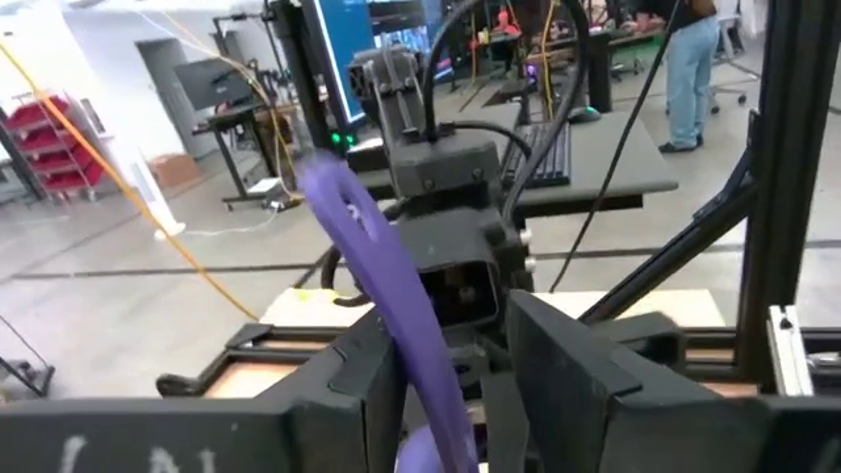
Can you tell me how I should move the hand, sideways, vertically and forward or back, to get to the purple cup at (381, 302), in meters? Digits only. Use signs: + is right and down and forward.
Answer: (-0.018, -0.017, -0.025)
